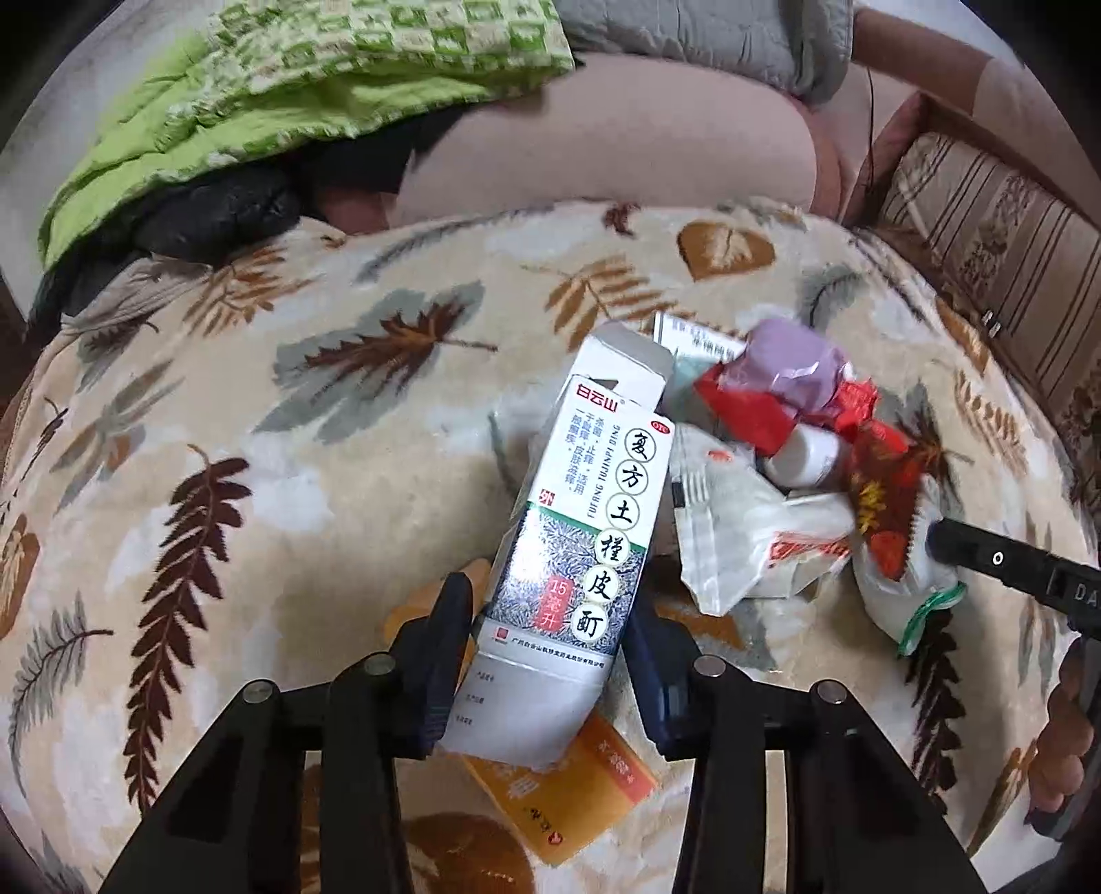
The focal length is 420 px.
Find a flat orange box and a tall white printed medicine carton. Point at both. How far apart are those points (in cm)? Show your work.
Flat orange box: at (572, 778), depth ≈ 10.5 cm
Tall white printed medicine carton: at (589, 523), depth ≈ 10.8 cm
Difference in the image plane ≈ 8.1 cm
Depth difference = 10.8 - 10.5 = 0.3 cm
Distance = √(difference in the image plane² + depth difference²) = √(8.1² + 0.3²) = 8.1 cm
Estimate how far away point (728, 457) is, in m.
0.138
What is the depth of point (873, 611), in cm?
14.1
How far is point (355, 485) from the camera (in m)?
0.190
